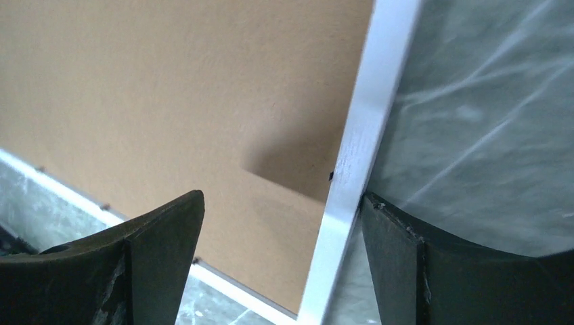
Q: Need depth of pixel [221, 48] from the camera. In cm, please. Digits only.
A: 16
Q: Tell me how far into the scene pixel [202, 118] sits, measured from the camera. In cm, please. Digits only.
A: 18
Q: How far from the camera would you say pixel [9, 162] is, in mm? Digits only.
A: 340
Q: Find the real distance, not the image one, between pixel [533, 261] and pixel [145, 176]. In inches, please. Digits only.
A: 10
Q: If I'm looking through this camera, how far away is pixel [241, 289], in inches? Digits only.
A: 9
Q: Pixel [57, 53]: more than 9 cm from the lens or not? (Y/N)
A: Y.
